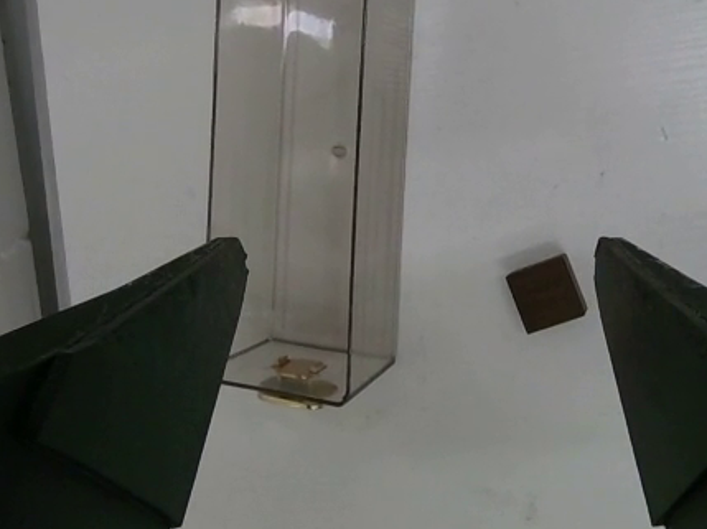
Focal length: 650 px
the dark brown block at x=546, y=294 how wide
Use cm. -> Roughly 3.0cm
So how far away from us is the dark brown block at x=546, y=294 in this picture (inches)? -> Roughly 12.1in
